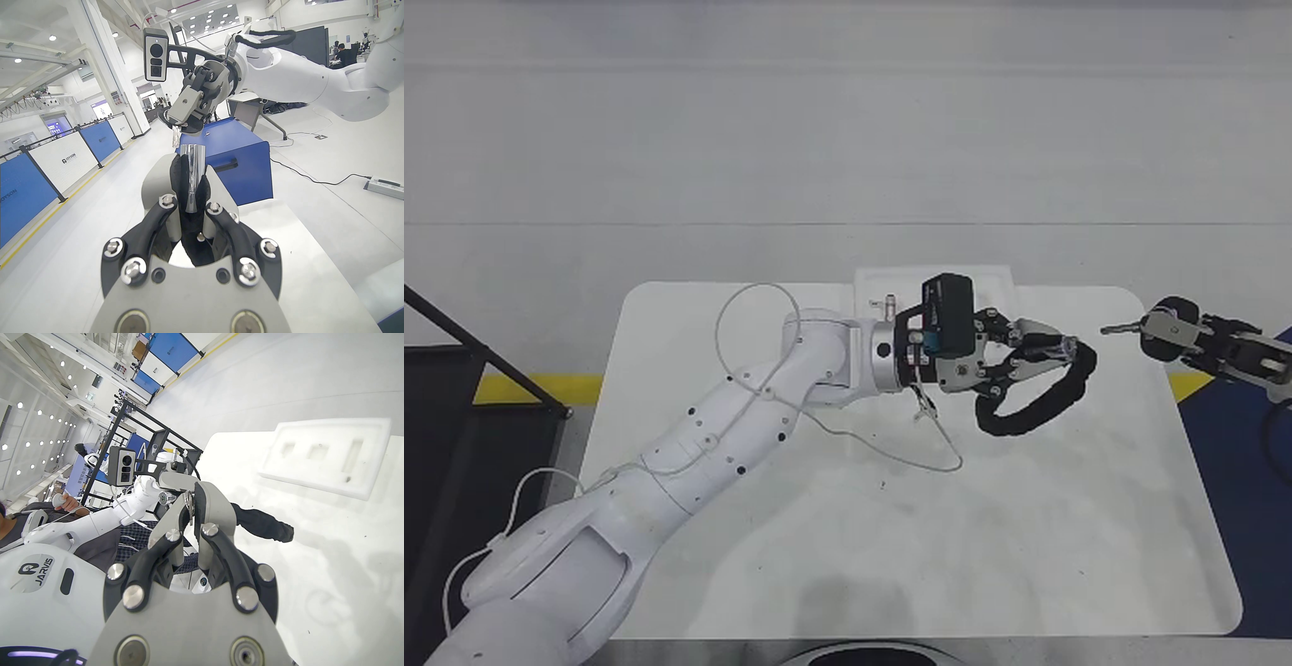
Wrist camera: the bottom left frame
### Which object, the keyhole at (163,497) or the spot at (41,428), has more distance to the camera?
The spot at (41,428).

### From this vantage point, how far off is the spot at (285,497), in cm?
~47.3 centimeters.

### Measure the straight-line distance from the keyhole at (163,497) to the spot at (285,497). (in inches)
~15.9 inches.

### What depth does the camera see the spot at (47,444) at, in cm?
~539.2 centimeters.

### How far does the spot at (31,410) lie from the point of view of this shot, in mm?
~4187 millimeters.

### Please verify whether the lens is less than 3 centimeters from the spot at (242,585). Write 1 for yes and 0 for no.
0

